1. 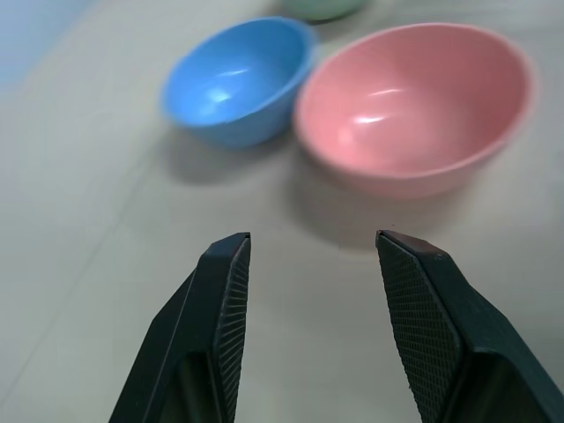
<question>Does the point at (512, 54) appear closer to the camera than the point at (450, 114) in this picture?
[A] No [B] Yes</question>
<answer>[B] Yes</answer>
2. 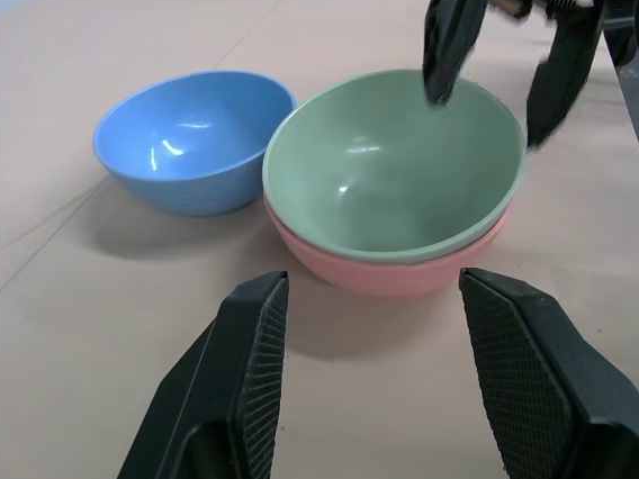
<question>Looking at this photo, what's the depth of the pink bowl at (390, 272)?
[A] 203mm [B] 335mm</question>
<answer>[A] 203mm</answer>
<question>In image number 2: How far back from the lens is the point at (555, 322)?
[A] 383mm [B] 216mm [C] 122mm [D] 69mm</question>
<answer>[D] 69mm</answer>
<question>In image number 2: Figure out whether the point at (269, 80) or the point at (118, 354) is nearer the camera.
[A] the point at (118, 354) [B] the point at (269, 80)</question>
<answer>[A] the point at (118, 354)</answer>
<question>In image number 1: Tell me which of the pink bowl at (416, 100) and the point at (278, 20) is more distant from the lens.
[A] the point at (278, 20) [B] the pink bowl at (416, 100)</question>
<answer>[A] the point at (278, 20)</answer>
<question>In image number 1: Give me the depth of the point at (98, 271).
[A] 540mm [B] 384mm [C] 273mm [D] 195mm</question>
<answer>[C] 273mm</answer>
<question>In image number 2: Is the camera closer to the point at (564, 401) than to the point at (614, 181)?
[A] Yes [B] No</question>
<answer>[A] Yes</answer>
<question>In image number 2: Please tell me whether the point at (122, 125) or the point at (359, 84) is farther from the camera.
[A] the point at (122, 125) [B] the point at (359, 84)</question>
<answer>[A] the point at (122, 125)</answer>
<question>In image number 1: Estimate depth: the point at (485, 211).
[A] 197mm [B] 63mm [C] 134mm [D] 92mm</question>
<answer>[A] 197mm</answer>
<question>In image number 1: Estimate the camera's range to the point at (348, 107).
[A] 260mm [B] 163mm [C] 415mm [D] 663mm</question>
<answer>[A] 260mm</answer>
